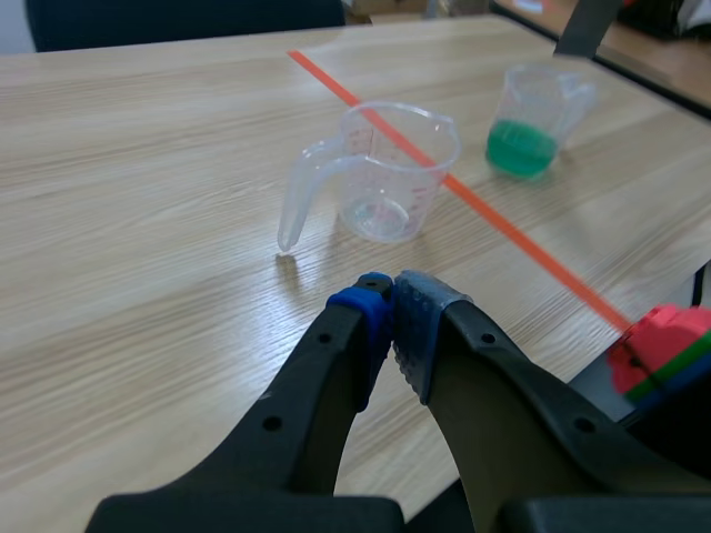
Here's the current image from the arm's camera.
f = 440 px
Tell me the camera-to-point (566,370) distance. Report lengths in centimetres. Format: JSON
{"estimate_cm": 32.0}
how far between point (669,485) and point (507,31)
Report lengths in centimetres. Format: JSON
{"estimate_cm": 94.7}
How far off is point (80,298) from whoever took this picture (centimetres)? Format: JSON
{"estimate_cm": 28.6}
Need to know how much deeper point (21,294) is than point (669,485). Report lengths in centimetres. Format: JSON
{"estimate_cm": 23.0}
